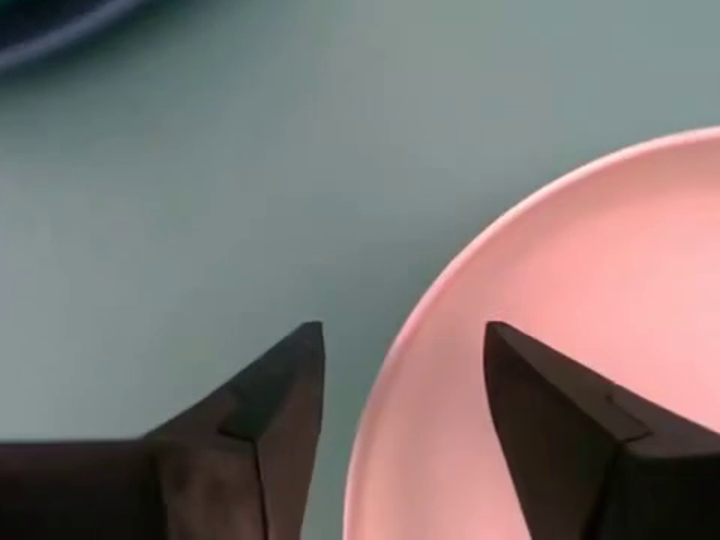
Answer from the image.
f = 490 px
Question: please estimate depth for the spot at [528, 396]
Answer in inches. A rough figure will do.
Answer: Roughly 3 inches.

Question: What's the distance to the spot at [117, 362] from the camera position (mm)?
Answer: About 126 millimeters.

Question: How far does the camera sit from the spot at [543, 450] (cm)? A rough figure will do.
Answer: Looks like 8 centimeters.

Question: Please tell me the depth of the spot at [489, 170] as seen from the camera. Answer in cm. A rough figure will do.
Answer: The depth is 12 centimeters.

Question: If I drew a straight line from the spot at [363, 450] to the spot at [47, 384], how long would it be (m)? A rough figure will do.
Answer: Just about 0.09 meters.

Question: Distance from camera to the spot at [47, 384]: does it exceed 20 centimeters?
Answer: No.

